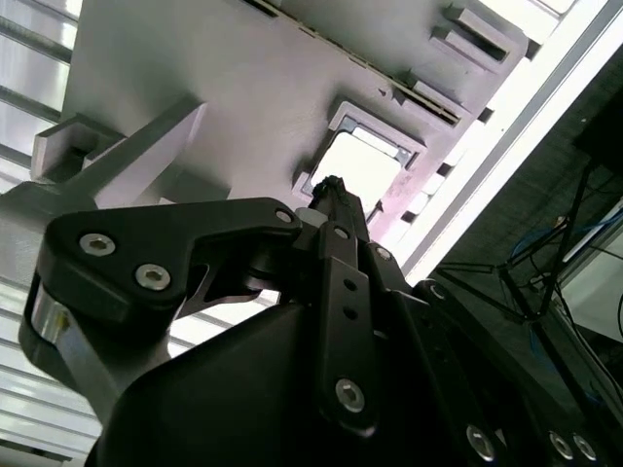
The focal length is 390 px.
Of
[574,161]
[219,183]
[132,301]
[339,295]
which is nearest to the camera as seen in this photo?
[132,301]

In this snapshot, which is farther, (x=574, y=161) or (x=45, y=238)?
(x=574, y=161)

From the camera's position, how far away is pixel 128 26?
0.20 metres

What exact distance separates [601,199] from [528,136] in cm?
117.9

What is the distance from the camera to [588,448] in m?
0.08

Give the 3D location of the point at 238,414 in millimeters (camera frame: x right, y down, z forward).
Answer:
(-12, 29, 61)

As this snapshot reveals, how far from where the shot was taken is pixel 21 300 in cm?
32.1

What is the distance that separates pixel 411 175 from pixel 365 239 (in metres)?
0.12

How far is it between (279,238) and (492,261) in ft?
4.38

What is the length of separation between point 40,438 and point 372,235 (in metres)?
0.45

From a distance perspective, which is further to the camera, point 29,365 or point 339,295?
point 29,365

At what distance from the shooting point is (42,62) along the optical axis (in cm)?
22.2

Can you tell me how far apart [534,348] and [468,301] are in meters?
0.40

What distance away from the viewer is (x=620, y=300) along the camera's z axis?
1.20 m

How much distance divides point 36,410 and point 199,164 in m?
0.35

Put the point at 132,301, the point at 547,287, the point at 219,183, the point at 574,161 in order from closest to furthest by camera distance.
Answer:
the point at 132,301
the point at 219,183
the point at 547,287
the point at 574,161

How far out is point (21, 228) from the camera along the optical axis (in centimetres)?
10.6

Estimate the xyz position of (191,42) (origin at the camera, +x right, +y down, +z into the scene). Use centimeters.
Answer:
(-6.5, -10.2, 20.8)

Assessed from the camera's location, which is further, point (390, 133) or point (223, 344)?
point (390, 133)

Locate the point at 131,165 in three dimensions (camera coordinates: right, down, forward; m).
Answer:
(-0.069, -0.025, 0.148)

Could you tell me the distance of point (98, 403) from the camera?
2.66 inches

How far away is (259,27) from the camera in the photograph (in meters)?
0.20

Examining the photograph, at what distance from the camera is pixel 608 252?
3.612 feet
